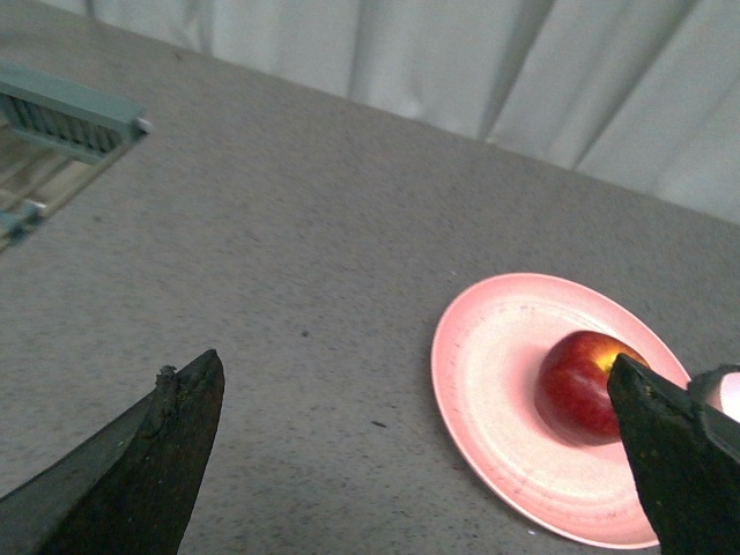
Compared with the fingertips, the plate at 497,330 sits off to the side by 10 centimetres to the right.
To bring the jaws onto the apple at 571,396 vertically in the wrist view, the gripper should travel 16 centimetres down.
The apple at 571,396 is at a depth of 31 centimetres.
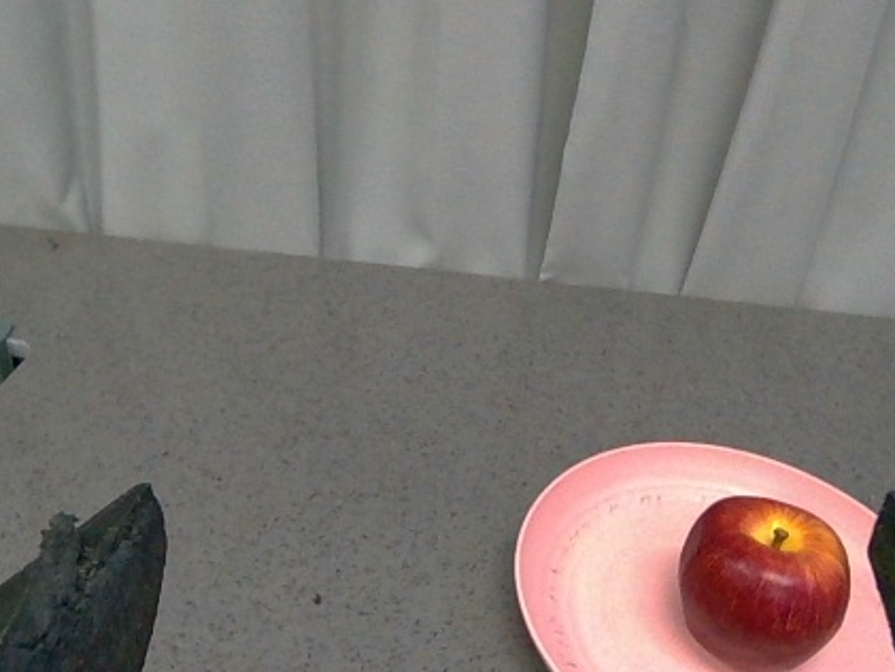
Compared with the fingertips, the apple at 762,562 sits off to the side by 14 centimetres to the right.
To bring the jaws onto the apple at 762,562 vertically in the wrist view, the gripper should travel 20 centimetres down.
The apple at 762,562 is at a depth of 39 centimetres.
